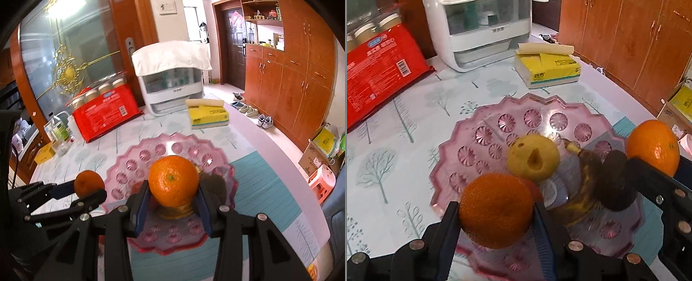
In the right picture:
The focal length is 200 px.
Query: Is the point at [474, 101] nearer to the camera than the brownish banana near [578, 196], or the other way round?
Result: The brownish banana near [578, 196]
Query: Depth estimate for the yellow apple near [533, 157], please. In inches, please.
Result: Around 10 in
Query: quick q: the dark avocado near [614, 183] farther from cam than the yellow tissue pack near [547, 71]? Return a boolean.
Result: False
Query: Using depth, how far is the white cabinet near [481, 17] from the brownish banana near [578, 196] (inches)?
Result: Around 17 in
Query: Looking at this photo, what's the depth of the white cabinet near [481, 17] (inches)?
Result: Around 16 in
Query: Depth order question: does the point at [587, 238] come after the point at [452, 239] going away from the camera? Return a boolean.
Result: True
